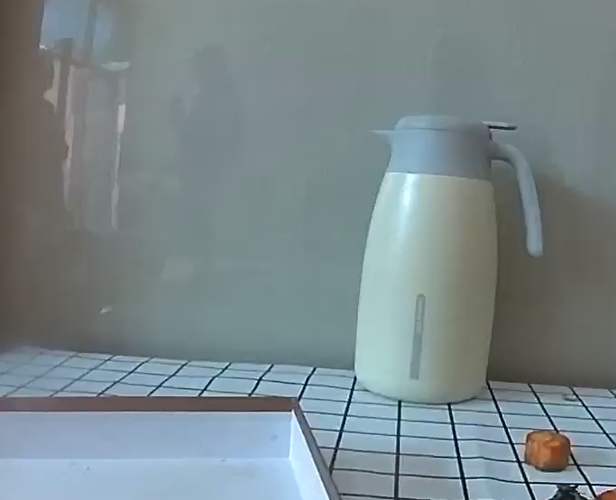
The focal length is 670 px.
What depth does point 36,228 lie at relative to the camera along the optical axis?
81.8 centimetres

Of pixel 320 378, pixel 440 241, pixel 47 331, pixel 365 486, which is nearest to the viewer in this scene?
pixel 365 486

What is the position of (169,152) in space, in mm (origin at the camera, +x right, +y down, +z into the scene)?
(-166, -120, 790)

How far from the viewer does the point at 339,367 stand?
767 mm

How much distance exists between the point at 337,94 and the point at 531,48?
22.4 cm

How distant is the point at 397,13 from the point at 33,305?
0.560 meters

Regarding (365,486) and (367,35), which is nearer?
(365,486)

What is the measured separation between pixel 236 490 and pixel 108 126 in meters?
0.531

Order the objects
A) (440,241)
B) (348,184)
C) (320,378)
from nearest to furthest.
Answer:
(440,241) → (320,378) → (348,184)

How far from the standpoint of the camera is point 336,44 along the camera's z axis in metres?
0.756

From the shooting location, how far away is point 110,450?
1.499 feet

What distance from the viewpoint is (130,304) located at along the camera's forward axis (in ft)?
2.632

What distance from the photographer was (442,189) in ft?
2.034

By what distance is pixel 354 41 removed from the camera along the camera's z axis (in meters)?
0.754

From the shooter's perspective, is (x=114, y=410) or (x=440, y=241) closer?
(x=114, y=410)

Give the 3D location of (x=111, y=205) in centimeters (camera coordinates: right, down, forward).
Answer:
(-24.0, -6.2, 80.3)

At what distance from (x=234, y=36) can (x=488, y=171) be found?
0.345 metres

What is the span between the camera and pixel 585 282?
0.723 metres

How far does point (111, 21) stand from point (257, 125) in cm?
24.6

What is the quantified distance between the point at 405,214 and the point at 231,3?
358mm

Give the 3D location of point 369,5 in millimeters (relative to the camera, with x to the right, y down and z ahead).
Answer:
(58, -286, 749)

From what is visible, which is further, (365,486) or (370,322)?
(370,322)

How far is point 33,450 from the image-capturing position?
450 millimetres
